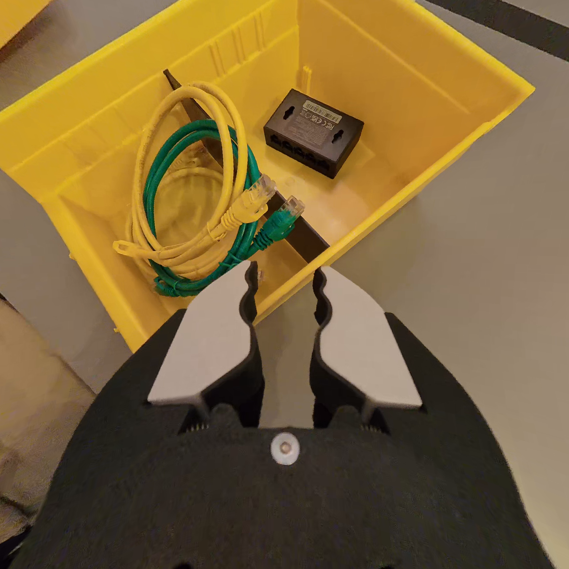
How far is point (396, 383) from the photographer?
0.07m

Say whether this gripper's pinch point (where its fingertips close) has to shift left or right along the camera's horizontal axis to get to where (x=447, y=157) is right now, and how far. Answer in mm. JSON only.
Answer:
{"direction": "right", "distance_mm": 94}

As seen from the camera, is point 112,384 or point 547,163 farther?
point 547,163

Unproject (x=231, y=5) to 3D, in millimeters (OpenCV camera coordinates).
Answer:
(-40, -208, 177)

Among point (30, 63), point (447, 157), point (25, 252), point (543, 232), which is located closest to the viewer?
point (447, 157)

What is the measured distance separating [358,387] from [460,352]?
0.625 ft

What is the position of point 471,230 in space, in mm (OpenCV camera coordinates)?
(178, -52, 227)

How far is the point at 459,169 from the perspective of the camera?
242 millimetres

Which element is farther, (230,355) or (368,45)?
(368,45)

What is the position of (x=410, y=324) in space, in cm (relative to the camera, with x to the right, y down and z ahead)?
(11.1, 3.6, 21.0)

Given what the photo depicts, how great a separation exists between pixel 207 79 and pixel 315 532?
0.28 meters

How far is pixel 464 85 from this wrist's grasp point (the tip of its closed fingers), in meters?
0.17

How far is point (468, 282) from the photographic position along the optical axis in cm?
21.6

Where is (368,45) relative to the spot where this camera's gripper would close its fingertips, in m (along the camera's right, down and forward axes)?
(0.065, -0.176, 0.042)

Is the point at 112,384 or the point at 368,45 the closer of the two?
the point at 112,384

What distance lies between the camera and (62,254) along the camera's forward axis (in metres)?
0.24

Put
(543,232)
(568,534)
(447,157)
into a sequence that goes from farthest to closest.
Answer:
(543,232) → (568,534) → (447,157)

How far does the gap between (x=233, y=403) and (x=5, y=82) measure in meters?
0.51

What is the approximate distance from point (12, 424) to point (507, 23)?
27.34 inches

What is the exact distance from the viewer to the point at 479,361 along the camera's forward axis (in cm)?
20.0

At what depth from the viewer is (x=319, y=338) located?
3.16 inches

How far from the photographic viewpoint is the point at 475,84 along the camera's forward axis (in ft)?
0.50

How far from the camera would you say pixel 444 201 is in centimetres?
23.5

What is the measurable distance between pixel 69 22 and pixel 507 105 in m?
0.53

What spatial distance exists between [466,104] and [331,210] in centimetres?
11.7

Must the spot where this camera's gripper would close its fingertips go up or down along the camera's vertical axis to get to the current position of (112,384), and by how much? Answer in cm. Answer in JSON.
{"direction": "down", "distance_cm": 3.7}

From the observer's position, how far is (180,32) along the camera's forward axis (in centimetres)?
17.1
